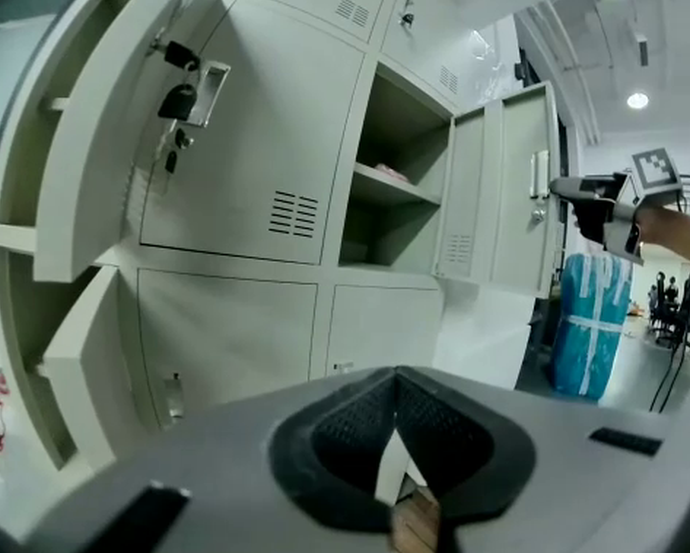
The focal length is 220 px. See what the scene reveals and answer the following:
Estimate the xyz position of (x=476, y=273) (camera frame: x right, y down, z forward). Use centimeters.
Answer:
(27.1, -0.3, 40.3)

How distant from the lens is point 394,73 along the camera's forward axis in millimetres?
343

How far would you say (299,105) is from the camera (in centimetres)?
29.2

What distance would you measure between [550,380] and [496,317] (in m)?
1.166

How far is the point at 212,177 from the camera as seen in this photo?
270mm

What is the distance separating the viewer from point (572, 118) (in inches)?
98.11

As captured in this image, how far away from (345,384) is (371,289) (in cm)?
31.8

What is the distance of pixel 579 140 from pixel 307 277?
6840mm

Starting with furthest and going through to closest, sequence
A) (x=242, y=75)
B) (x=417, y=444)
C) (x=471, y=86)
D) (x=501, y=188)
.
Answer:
1. (x=471, y=86)
2. (x=501, y=188)
3. (x=242, y=75)
4. (x=417, y=444)

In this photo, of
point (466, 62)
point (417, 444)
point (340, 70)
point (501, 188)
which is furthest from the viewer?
point (466, 62)

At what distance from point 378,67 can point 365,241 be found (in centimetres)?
57.9

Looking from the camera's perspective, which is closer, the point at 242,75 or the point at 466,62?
the point at 242,75

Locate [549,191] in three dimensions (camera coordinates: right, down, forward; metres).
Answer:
(0.327, -0.136, 0.245)

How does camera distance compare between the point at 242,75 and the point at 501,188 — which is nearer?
the point at 242,75

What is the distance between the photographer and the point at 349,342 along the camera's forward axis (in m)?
0.406

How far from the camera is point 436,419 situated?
74 mm

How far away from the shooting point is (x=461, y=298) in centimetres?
49.3

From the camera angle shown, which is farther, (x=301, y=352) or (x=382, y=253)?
(x=382, y=253)

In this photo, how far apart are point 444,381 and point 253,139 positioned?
358mm

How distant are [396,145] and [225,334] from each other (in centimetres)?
71.5

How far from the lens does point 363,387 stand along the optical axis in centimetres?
9.1

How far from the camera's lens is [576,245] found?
306.6 cm

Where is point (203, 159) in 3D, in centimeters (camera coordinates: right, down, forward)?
(-19.9, -15.2, 26.0)
